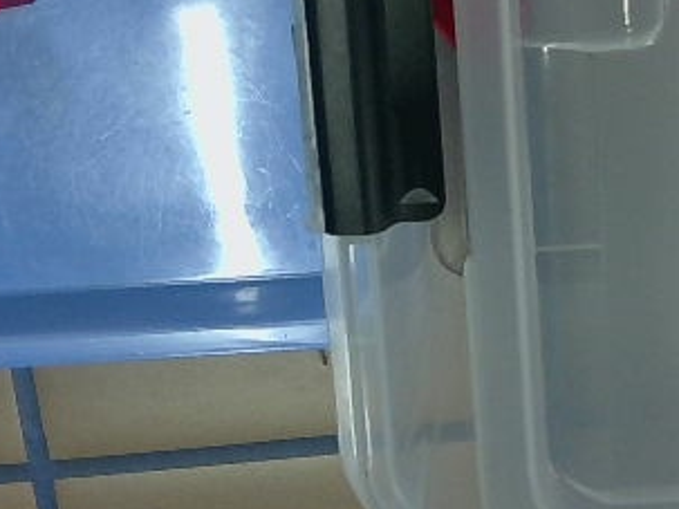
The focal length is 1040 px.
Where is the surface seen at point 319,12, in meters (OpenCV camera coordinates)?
(-0.005, -0.061, 0.258)

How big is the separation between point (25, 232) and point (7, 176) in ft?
0.085

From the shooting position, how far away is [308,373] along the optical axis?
47.8 centimetres

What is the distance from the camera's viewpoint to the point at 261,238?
0.459m

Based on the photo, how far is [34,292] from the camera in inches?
18.64

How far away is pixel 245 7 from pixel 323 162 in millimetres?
179

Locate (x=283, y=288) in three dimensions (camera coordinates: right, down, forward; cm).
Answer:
(-2.4, 1.4, 46.2)

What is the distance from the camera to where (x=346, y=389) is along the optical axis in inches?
11.64

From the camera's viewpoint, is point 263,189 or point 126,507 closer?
point 263,189

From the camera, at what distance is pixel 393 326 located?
0.953 ft

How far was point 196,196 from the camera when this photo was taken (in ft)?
1.492

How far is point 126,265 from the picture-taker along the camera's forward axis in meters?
0.467

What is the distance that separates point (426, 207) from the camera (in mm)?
277

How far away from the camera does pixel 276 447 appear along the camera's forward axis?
490mm

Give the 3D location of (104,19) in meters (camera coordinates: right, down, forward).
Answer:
(-0.098, -0.098, 0.434)

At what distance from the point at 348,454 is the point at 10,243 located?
22.9 cm

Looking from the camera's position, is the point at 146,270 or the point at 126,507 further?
the point at 126,507

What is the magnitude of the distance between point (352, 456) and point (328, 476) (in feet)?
0.651

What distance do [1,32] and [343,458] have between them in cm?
24.8

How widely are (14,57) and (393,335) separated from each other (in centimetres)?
23.8
